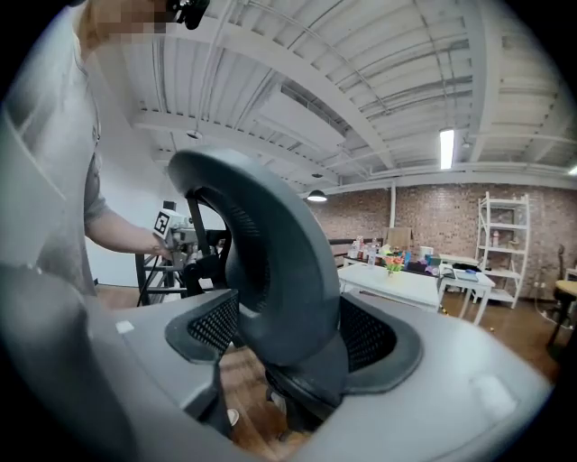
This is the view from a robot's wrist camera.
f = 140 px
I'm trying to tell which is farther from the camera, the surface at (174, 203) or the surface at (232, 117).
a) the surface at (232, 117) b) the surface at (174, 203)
a) the surface at (232, 117)
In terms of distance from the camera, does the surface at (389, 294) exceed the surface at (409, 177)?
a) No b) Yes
a) No
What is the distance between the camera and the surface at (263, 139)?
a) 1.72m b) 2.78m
b) 2.78m
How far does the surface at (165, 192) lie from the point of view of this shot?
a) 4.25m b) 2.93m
a) 4.25m
